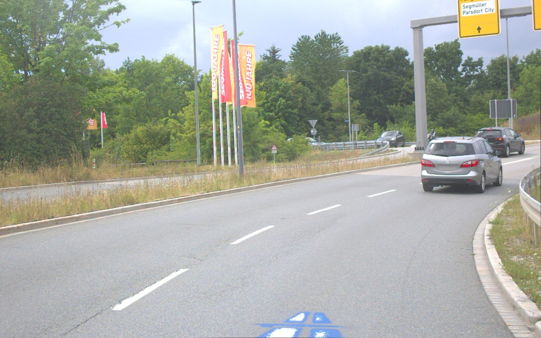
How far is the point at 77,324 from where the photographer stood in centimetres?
836

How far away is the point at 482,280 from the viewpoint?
11.4 m

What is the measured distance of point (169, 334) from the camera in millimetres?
8006

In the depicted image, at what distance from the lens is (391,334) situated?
317 inches

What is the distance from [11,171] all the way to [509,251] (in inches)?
852

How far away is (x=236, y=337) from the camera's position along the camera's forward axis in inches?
309

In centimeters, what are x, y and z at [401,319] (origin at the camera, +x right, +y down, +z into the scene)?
(120, 138, 874)

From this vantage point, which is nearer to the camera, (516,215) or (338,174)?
(516,215)

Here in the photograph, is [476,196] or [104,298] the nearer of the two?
[104,298]

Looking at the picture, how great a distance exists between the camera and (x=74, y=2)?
4034 cm

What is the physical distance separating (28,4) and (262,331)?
33.7m

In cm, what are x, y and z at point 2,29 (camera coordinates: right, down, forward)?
(-1110, -565, 4026)

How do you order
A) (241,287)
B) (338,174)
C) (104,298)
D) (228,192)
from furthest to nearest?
1. (338,174)
2. (228,192)
3. (241,287)
4. (104,298)

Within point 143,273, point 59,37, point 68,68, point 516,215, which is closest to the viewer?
point 143,273

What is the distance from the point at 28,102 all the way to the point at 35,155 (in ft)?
7.82

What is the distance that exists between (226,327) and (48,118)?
30.5 metres

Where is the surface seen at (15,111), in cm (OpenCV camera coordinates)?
(-936, -198, 3568)

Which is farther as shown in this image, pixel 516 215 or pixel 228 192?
pixel 228 192

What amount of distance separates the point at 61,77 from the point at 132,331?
3278cm

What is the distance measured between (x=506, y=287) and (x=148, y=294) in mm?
3994

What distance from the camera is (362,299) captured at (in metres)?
9.80

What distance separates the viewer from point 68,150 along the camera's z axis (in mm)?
38036

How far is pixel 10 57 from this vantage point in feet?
123
